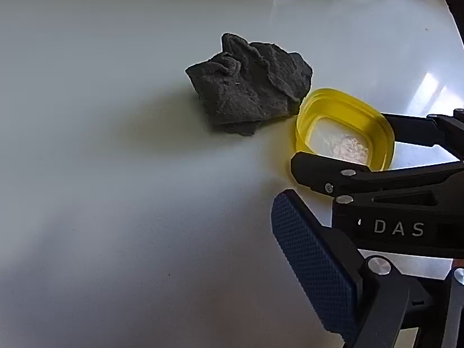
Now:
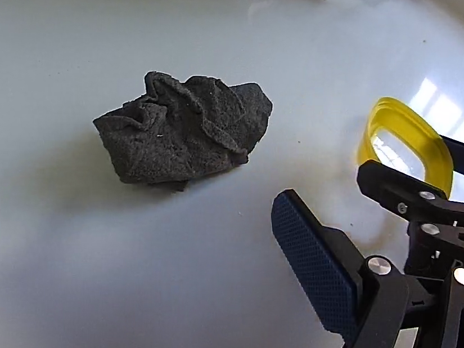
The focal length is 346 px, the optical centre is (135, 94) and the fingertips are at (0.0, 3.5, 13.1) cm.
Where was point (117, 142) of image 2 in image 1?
[210, 84]
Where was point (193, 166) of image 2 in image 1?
[264, 109]
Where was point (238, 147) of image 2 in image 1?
[294, 96]
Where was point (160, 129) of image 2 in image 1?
[237, 78]
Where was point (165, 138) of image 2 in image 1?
[241, 86]
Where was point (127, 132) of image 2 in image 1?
[217, 75]
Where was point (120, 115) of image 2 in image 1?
[208, 65]
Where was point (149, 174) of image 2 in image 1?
[234, 113]
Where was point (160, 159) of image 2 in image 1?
[240, 101]
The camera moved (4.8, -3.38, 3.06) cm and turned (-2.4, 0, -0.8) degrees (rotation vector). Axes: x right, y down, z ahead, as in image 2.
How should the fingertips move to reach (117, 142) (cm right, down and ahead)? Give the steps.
In image 1: (210, 84)
Lens distortion: small
With the camera's turn undone = (210, 84) rotated by (2.4, 0, 0.8) degrees = (210, 71)
Disparity in x = 210 − 117 = 93 px
Pixels from centre = 210 − 135 = 75 px
Depth = (focal length × move right − pixels from centre × move ahead) / disparity = (346 × 4.8 − 75 × 3.06) / 93 = (1660.8 − 229.5) / 93 = 1431.3 / 93 = 15.4 cm
Right of the camera = (x − centre x) × depth / focal length = (117 − 135) × 15.4 / 346 = -0.8 cm
Down from the camera = (y − centre y) × depth / focal length = (142 − 94) × 15.4 / 346 = 2.1 cm
From the fingertips = (right, down, depth) − fingertips = (-0.8, 2.1, 15.4) − (0.0, 3.5, 13.1) = (-0.8, -1.4, 2.3) cm
Between the fingers? no
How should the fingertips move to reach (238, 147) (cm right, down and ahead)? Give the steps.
In image 1: (294, 96)
Lens distortion: significant, but it mostly cancels in the depth
With the camera's turn undone = (294, 96) rotated by (2.4, 0, 0.8) degrees = (294, 84)
Disparity in y = 84 − 147 = -63 px
Pixels from centre = 84 − 94 = -10 px
Depth = (focal length × move down − pixels from centre × move ahead) / disparity = (346 × (-3.38) − (-10) × 3.06) / (-63) = (-1169.48 − (-30.6)) / (-63) = -1138.88 / (-63) = 18.1 cm
Right of the camera ≈ 5.7 cm
Down from the camera ≈ 2.9 cm
From the fingertips = (right, down, depth) − fingertips = (5.7, 2.9, 18.1) − (0.0, 3.5, 13.1) = (5.7, -0.6, 5.0) cm
Between the fingers? no
